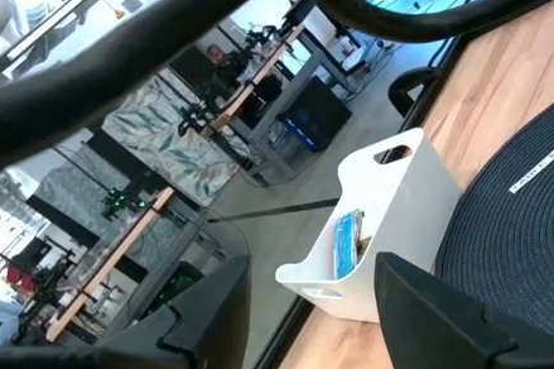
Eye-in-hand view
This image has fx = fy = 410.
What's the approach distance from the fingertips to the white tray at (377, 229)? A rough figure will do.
23 centimeters.
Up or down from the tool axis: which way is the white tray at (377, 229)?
Down.
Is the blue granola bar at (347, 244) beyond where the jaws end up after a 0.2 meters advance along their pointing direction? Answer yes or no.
yes
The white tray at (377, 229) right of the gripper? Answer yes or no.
yes
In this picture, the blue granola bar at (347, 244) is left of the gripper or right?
right
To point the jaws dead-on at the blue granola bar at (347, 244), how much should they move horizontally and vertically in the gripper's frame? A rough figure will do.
Right by 7 centimeters and down by 15 centimeters.
